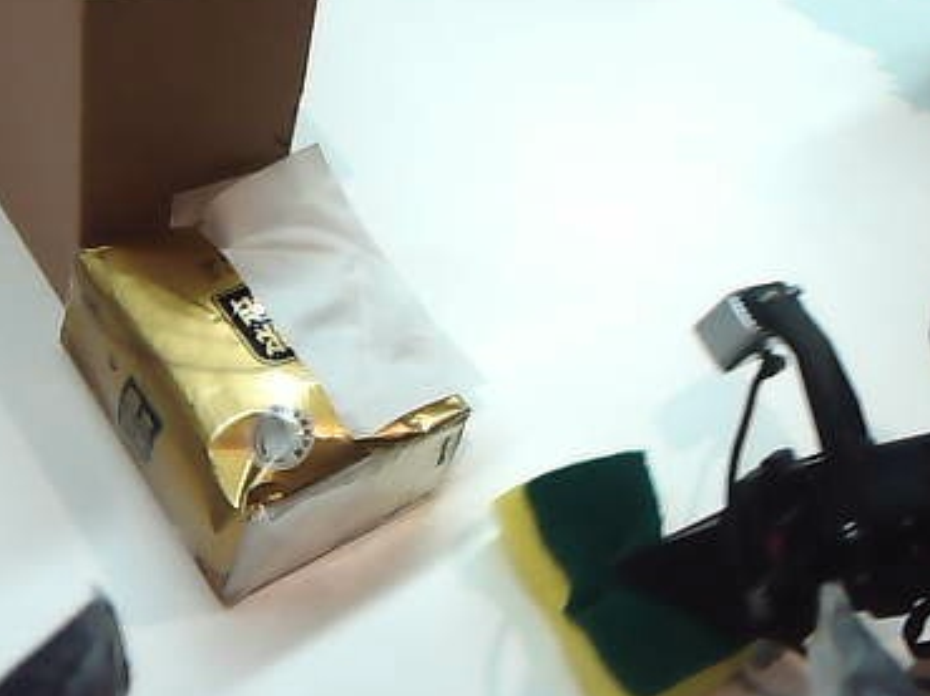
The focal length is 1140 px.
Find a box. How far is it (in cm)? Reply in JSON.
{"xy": [99, 1], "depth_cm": 37.7}
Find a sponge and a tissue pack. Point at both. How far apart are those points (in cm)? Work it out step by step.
Sponge: at (647, 659), depth ~ 42.9 cm
Tissue pack: at (235, 433), depth ~ 40.2 cm
Offset across the image ~ 17.2 cm
Depth offset = 42.9 - 40.2 = 2.7 cm
Straight-line distance = sqrt(offset across the image**2 + depth offset**2) = sqrt(17.2**2 + 2.7**2) = 17.4 cm
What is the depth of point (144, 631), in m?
0.40
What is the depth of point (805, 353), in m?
0.44
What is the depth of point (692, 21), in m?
0.86
